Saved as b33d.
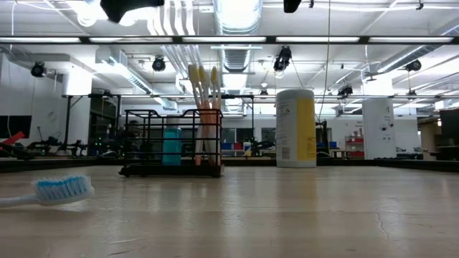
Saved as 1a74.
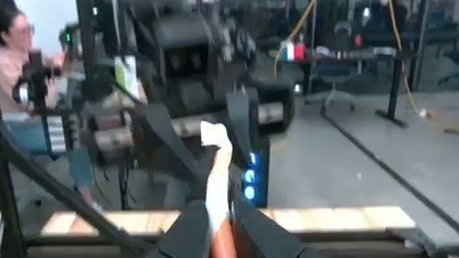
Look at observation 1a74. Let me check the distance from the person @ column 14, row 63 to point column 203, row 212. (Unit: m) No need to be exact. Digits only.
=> 1.9
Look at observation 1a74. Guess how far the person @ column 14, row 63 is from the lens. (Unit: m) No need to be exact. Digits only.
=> 1.7
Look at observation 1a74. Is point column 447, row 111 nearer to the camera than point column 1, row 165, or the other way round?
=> point column 1, row 165
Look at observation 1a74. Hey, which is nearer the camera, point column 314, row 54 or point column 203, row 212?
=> point column 203, row 212
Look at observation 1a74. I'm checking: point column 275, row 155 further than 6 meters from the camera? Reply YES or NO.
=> NO
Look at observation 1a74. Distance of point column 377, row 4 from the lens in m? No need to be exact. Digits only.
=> 4.4
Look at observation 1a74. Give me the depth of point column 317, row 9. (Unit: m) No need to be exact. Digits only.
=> 4.4
